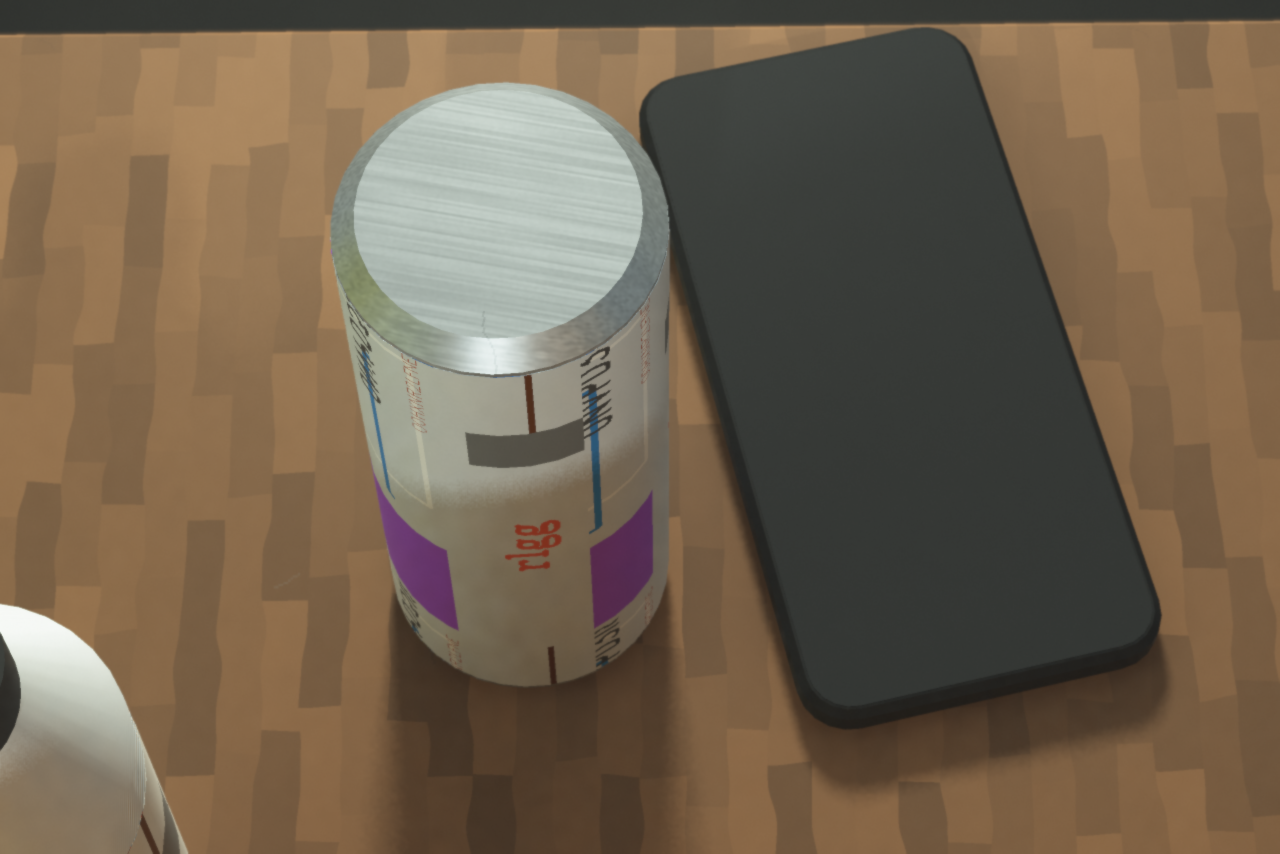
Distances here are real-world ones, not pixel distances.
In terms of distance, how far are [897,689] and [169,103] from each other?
200 millimetres

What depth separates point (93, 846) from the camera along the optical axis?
483 millimetres

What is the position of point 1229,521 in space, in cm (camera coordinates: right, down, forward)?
(11.5, 1.8, 60.7)

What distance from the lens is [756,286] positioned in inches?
24.51

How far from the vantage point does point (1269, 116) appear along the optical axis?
2.131 feet

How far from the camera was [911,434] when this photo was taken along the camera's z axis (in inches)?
23.90

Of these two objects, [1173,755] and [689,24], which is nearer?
[1173,755]

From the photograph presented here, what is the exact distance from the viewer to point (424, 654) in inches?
23.46

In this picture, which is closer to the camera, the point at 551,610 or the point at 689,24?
the point at 551,610

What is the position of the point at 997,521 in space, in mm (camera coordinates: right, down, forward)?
(69, 18, 599)

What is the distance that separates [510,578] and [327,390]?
0.094 meters

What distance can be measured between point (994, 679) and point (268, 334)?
0.162m

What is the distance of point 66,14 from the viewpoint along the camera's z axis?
1.730 metres

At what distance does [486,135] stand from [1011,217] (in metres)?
0.170

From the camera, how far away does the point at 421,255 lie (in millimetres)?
481

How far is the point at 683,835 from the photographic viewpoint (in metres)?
0.579

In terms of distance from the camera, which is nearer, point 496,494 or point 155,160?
point 496,494

